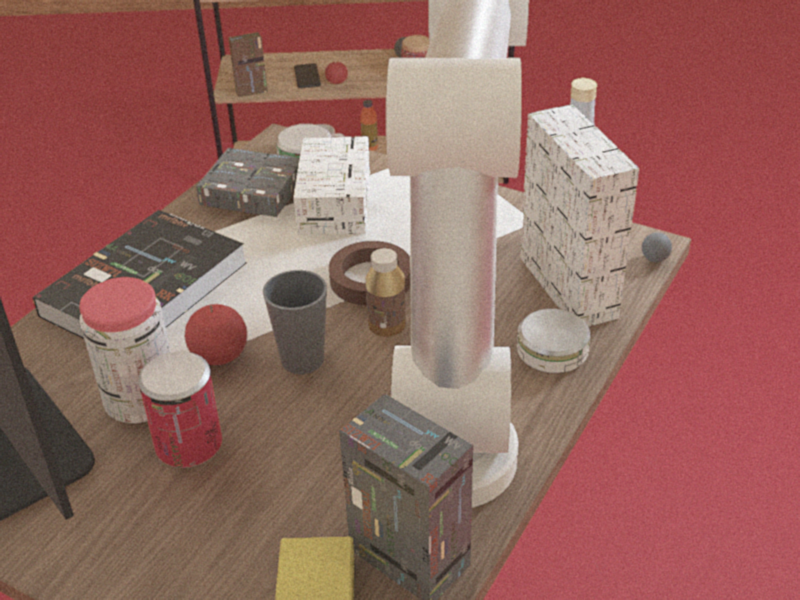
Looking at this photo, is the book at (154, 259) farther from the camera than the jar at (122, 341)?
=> yes
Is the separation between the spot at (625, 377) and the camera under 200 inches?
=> yes
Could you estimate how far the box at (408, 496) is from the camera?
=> 36.6 inches
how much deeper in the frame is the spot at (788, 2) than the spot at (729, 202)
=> 42.6 inches
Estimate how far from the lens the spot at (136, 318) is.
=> 44.0 inches
